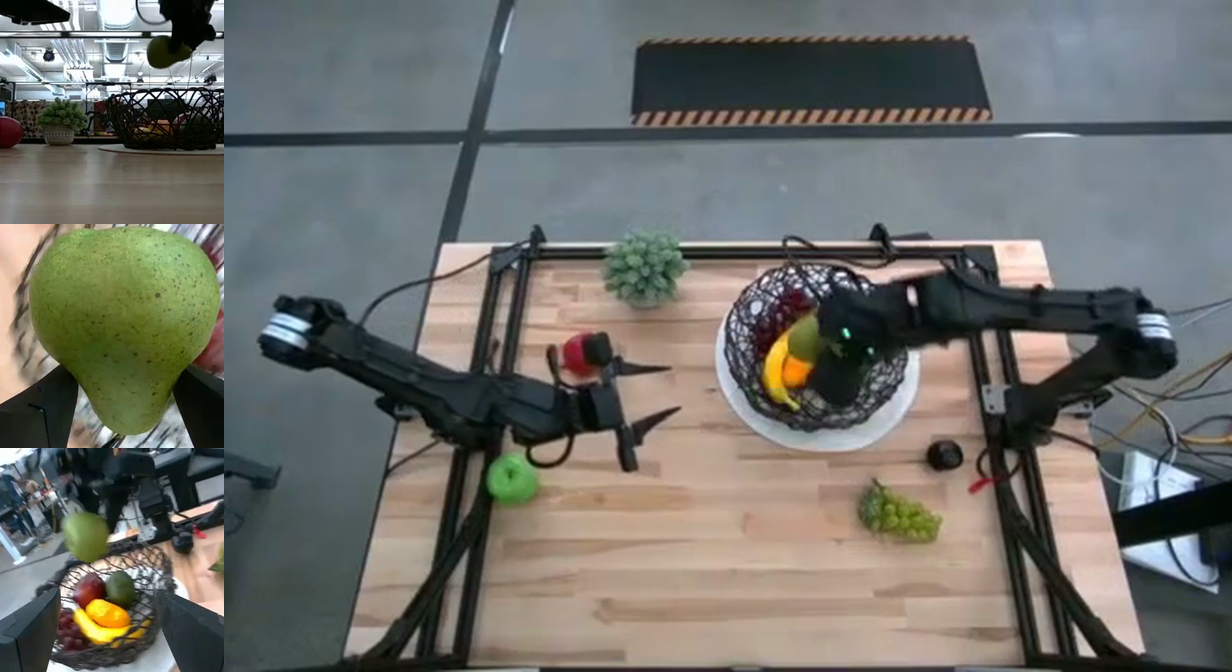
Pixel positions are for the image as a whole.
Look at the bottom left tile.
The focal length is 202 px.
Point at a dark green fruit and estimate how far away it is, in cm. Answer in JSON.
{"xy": [121, 588], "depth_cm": 41.4}
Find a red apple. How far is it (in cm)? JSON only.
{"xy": [89, 588], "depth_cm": 45.8}
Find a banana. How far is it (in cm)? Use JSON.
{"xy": [95, 632], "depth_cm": 36.1}
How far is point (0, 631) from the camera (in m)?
0.06
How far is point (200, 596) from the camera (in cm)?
38.8
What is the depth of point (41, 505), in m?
4.30
